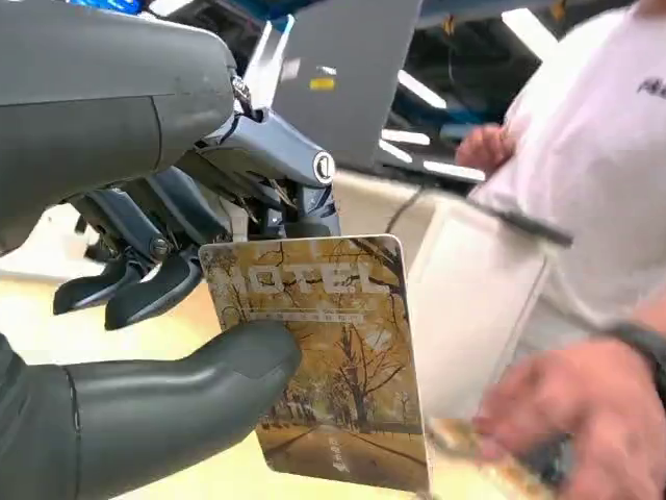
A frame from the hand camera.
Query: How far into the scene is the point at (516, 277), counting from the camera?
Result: Around 20.7 inches.
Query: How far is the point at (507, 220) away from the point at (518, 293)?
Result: It's about 4.0 inches.
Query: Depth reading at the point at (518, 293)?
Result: Roughly 21.1 inches.
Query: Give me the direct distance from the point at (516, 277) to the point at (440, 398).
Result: It comes to 6.3 inches.
